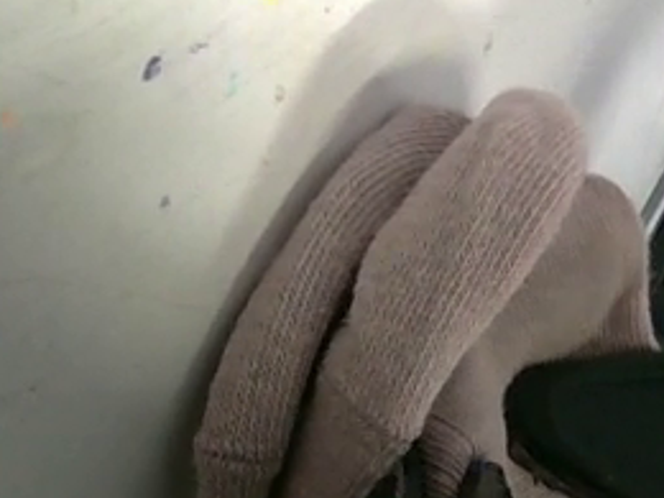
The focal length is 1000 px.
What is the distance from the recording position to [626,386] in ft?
0.509

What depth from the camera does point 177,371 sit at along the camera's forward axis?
0.109m

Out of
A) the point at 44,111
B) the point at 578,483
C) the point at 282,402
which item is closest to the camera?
the point at 44,111

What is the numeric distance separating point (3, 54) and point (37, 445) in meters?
0.035

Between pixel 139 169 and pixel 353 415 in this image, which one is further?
pixel 353 415

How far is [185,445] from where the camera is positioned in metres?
0.115

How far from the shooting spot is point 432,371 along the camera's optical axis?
0.384 feet

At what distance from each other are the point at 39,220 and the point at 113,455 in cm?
2.9

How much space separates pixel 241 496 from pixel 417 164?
4.7 cm

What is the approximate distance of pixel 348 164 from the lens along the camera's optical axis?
127mm

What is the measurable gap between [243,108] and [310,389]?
0.116 feet

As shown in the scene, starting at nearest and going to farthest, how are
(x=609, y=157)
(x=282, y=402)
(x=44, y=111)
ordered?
(x=44, y=111), (x=282, y=402), (x=609, y=157)

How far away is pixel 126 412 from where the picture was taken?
0.337 feet

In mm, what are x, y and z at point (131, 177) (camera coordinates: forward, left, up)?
(92, 17, 6)

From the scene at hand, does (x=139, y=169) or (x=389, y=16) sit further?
(x=389, y=16)

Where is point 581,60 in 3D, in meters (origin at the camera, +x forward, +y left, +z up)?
(0.212, -0.053, 0.040)

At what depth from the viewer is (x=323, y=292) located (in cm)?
11.9

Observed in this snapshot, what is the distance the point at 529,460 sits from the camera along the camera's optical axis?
152 millimetres

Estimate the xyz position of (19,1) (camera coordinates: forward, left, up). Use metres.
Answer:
(0.076, 0.021, 0.017)

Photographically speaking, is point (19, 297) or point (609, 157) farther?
point (609, 157)

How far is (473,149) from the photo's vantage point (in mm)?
122

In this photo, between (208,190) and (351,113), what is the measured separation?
29 mm
